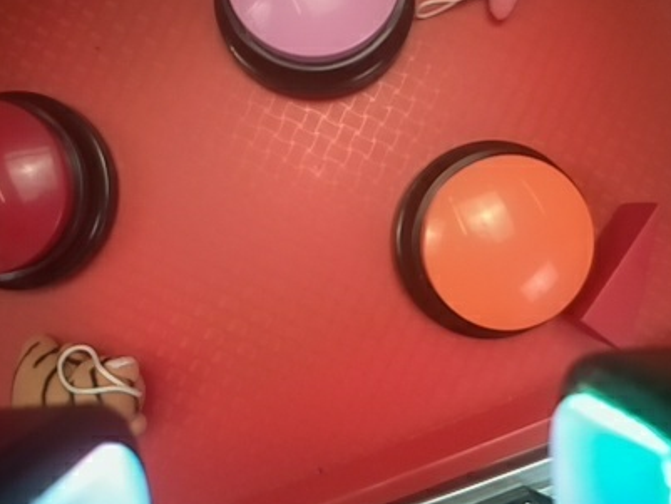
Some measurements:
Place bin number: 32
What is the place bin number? The place bin number is 32.
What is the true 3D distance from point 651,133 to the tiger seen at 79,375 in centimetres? 28.0
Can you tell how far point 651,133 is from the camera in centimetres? 25.6
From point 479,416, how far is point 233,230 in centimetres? 14.4
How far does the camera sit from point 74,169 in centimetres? 23.0
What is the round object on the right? An orange push button
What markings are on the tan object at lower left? Dark stripes
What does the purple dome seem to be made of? It seems to be made of shiny plastic.
